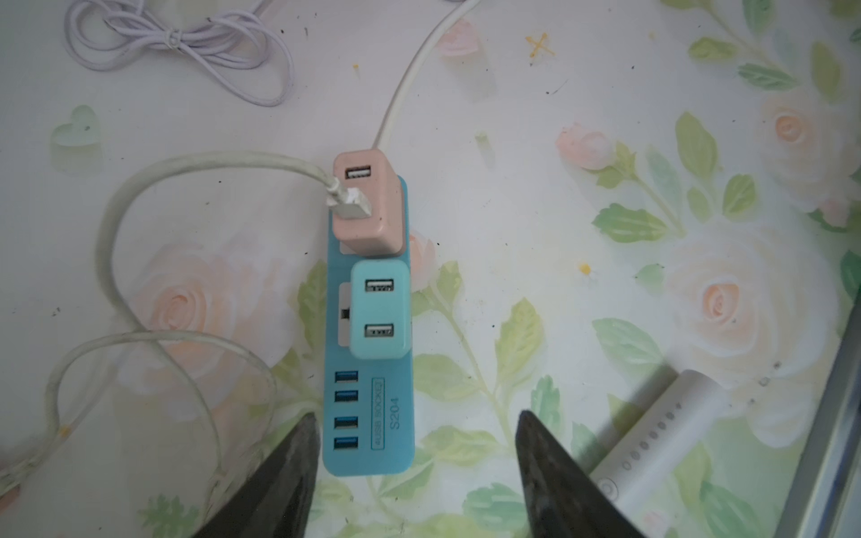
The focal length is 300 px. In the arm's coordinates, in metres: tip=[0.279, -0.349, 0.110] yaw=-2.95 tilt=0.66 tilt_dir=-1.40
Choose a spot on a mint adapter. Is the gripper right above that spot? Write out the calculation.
Mint adapter: pixel (379, 309)
Where the gripper would land: (419, 375)
Gap right in the picture ~ -0.017 m
Gap up in the picture ~ 0.037 m
Picture right, in the arm's axes = (cos(yaw), sin(yaw)) = (cos(-2.95), sin(-2.95)) = (-0.982, -0.190)
Picture up, in the arm's axes = (-sin(yaw), cos(yaw)) = (0.190, -0.982)
Move = gap right * picture right + gap up * picture up = -0.017 * (-0.982, -0.190) + 0.037 * (0.190, -0.982) = (0.024, -0.033) m
New position = tip + move = (0.279, -0.349) + (0.024, -0.033) = (0.303, -0.382) m
Distance to move = sqrt(0.024**2 + (-0.033)**2) = 0.041 m
Lined up (within 0.02 m)? 0.041 >= 0.02, so no
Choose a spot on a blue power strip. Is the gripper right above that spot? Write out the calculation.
Blue power strip: pixel (401, 386)
Where the gripper would land: (419, 375)
Gap right in the picture ~ -0.010 m
Gap up in the picture ~ 0.000 m
Picture right, in the arm's axes = (cos(yaw), sin(yaw)) = (cos(-2.95), sin(-2.95)) = (-0.982, -0.190)
Picture up, in the arm's axes = (-sin(yaw), cos(yaw)) = (0.190, -0.982)
Move = gap right * picture right + gap up * picture up = -0.010 * (-0.982, -0.190) + 0.000 * (0.190, -0.982) = (0.010, 0.002) m
New position = tip + move = (0.279, -0.349) + (0.010, 0.002) = (0.289, -0.347) m
Distance to move = sqrt(0.010**2 + 0.002**2) = 0.010 m
Lined up (within 0.02 m)? 0.010 < 0.02, so yes
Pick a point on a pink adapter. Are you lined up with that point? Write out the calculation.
Pink adapter: pixel (379, 228)
Where the gripper would land: (419, 375)
Gap right in the picture ~ -0.018 m
Gap up in the picture ~ 0.070 m
Picture right, in the arm's axes = (cos(yaw), sin(yaw)) = (cos(-2.95), sin(-2.95)) = (-0.982, -0.190)
Picture up, in the arm's axes = (-sin(yaw), cos(yaw)) = (0.190, -0.982)
Move = gap right * picture right + gap up * picture up = -0.018 * (-0.982, -0.190) + 0.070 * (0.190, -0.982) = (0.031, -0.065) m
New position = tip + move = (0.279, -0.349) + (0.031, -0.065) = (0.310, -0.414) m
Distance to move = sqrt(0.031**2 + (-0.065)**2) = 0.072 m
Lined up (within 0.02 m)? 0.072 >= 0.02, so no
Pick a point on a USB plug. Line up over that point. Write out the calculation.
USB plug: pixel (346, 209)
Where the gripper would land: (419, 375)
Gap right in the picture ~ -0.030 m
Gap up in the picture ~ 0.074 m
Picture right, in the arm's axes = (cos(yaw), sin(yaw)) = (cos(-2.95), sin(-2.95)) = (-0.982, -0.190)
Picture up, in the arm's axes = (-sin(yaw), cos(yaw)) = (0.190, -0.982)
Move = gap right * picture right + gap up * picture up = -0.030 * (-0.982, -0.190) + 0.074 * (0.190, -0.982) = (0.044, -0.067) m
New position = tip + move = (0.279, -0.349) + (0.044, -0.067) = (0.323, -0.416) m
Distance to move = sqrt(0.044**2 + (-0.067)**2) = 0.080 m
Lined up to begin with (within 0.02 m)? 0.080 >= 0.02, so no
